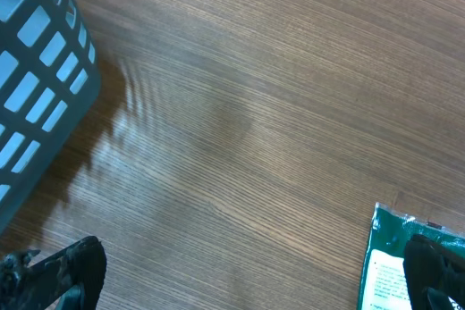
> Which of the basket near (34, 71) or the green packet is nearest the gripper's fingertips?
My pick is the basket.
